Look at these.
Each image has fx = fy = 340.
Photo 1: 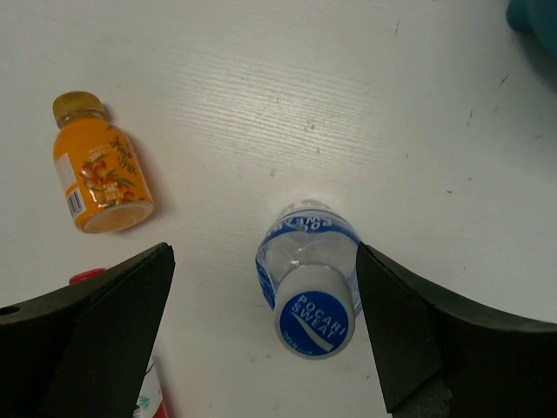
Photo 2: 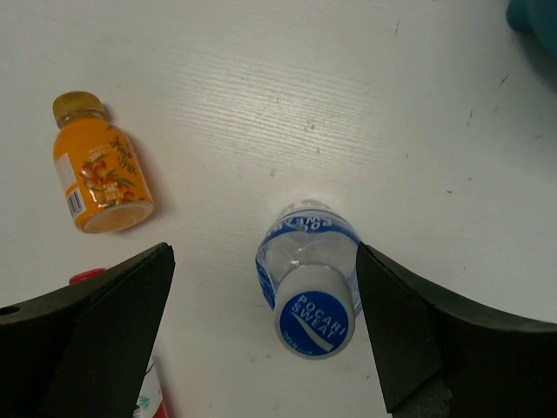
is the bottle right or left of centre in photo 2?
left
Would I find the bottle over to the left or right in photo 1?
left
